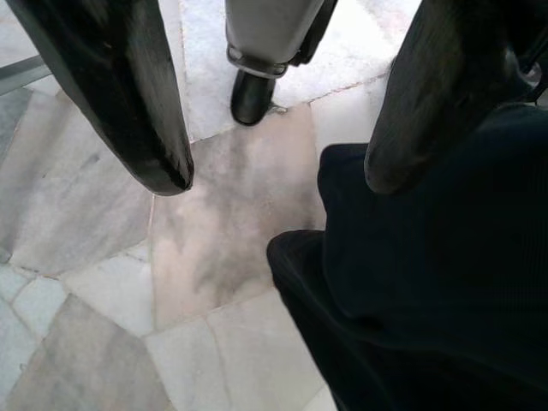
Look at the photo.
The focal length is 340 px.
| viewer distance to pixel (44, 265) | 64 cm. |
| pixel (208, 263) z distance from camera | 66 cm. |
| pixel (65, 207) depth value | 63 cm. |
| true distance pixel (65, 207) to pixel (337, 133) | 54 cm. |
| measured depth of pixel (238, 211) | 66 cm. |
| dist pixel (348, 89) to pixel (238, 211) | 32 cm. |
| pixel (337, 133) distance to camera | 66 cm. |
